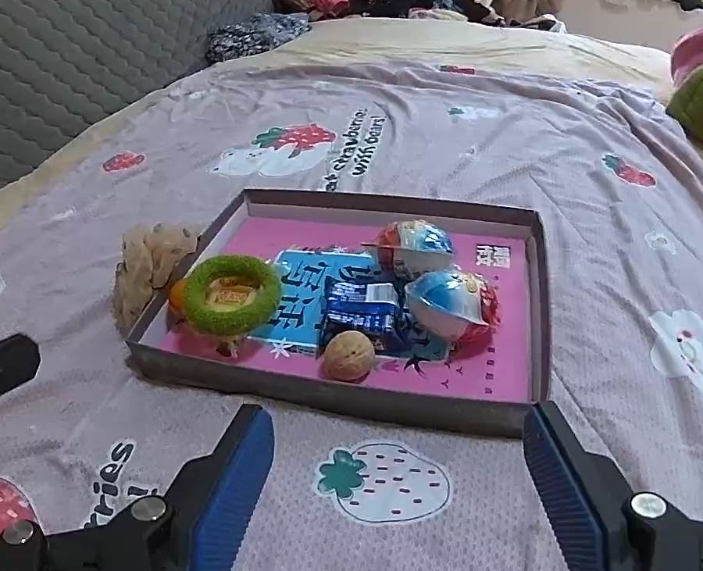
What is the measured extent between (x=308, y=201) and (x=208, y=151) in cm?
24.6

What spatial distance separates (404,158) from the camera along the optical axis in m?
0.578

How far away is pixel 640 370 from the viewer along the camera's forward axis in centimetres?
29.9

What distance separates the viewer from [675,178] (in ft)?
1.662

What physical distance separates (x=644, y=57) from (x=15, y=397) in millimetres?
1595

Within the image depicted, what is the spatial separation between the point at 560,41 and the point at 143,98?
1184mm

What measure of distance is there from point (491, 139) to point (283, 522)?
53.7 centimetres

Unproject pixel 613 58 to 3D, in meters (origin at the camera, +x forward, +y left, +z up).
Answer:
(1.069, -0.704, 0.631)

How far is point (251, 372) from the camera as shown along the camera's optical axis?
30.6 centimetres

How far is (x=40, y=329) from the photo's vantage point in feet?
1.233

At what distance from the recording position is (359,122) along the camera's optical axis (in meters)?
0.673

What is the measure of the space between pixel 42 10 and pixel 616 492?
110.1 cm

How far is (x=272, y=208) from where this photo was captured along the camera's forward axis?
49.3 centimetres

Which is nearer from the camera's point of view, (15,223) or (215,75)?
(15,223)

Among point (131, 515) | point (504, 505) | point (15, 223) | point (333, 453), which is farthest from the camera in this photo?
point (15, 223)

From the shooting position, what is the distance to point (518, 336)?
34.0 cm

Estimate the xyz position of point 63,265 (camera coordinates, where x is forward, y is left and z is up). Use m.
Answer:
(0.458, 0.317, 0.022)

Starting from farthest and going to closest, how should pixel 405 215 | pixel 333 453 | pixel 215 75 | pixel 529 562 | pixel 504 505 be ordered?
pixel 215 75
pixel 405 215
pixel 333 453
pixel 504 505
pixel 529 562

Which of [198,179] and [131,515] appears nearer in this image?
[131,515]

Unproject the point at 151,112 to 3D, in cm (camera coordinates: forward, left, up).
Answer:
(79.3, 37.4, 31.5)

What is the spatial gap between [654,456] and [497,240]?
0.817 ft

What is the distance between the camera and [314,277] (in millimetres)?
415

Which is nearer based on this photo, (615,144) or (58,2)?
(615,144)
